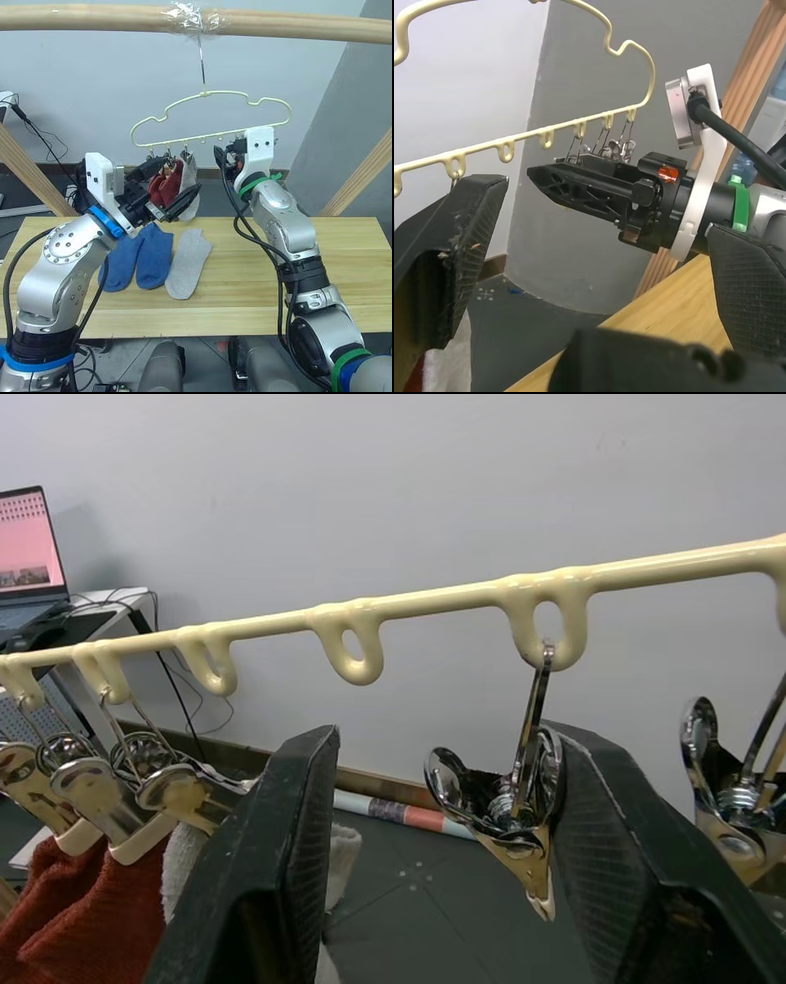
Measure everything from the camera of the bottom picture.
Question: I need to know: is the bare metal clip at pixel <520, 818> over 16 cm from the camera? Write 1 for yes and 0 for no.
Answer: 0

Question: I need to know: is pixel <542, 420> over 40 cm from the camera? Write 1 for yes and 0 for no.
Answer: 1

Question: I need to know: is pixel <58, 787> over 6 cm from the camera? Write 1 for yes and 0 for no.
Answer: 1

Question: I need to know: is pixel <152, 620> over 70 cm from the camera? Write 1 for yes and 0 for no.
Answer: 1

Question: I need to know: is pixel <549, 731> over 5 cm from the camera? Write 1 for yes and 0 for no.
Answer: 1

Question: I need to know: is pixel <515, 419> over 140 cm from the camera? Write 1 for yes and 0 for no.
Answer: 0

